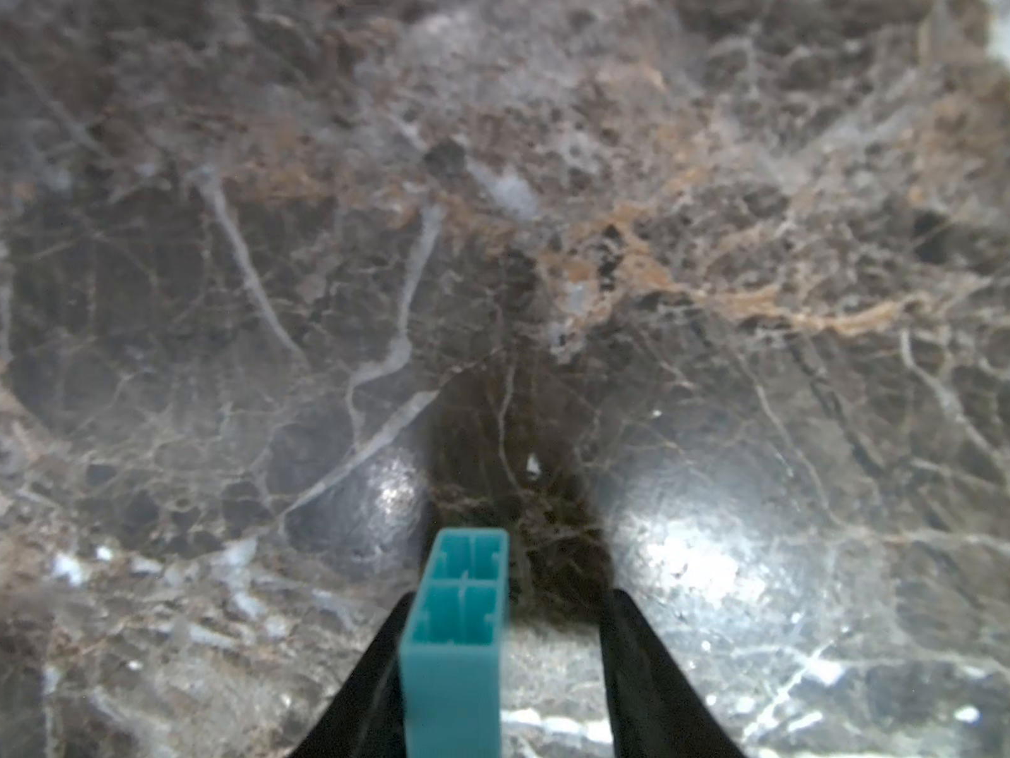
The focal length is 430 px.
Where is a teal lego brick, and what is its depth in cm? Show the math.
Pixel: (452, 641)
Edges: (401, 641), (502, 646)
Size in pixels = sqrt((502 - 401)**2 + (646 - 641)**2) = 101 px
Physical size ~ 1.6 cm
Depth = focal length * physical size / size in pixels = 430 * 1.6 / 101 = 6.8 cm
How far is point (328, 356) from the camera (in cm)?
8.9
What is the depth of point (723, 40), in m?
0.07
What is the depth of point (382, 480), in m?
0.09
